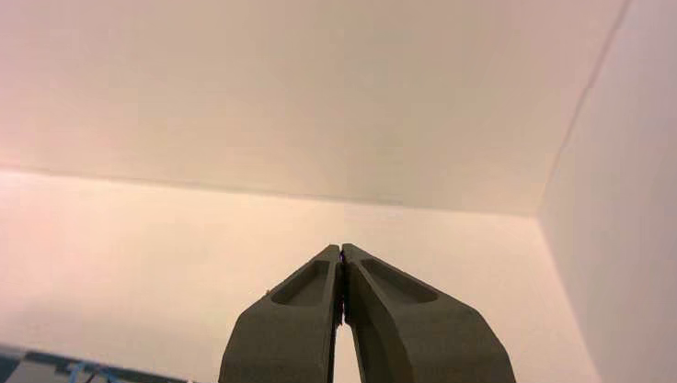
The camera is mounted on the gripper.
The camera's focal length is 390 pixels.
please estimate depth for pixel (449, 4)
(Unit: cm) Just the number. 47.0
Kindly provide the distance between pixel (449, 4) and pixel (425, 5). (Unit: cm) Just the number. 2.8
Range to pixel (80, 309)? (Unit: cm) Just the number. 48.4
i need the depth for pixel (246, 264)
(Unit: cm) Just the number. 55.4
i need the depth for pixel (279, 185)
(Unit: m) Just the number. 0.651
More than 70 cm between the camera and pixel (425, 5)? No.
